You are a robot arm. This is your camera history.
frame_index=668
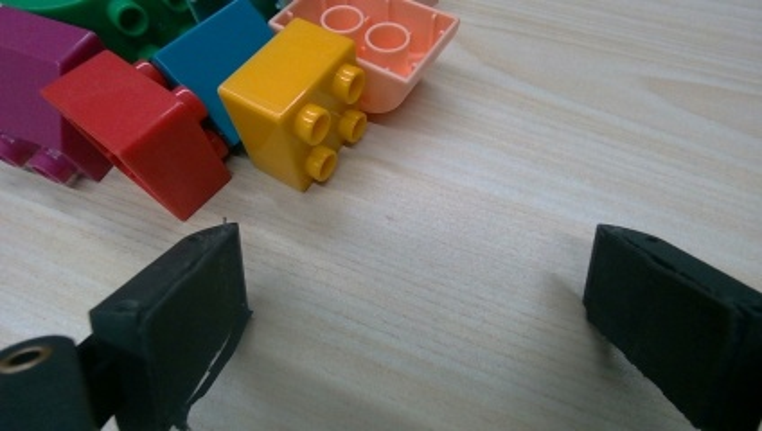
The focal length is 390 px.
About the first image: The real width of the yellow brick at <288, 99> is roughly 40mm.
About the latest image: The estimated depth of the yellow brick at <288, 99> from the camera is 89mm.
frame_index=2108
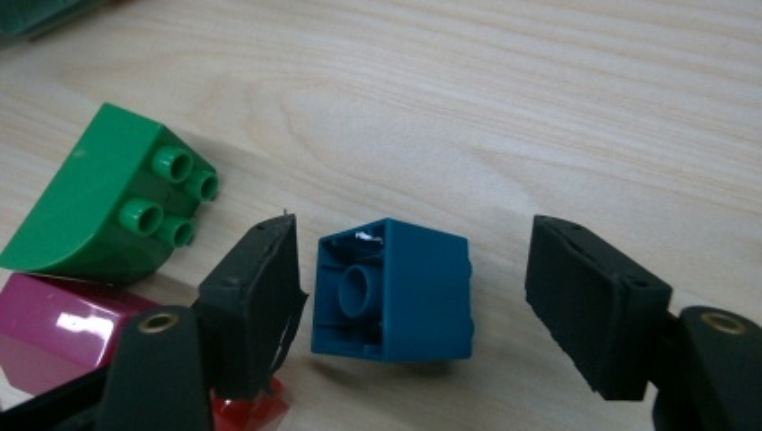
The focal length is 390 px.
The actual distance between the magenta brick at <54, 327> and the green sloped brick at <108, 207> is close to 29mm.
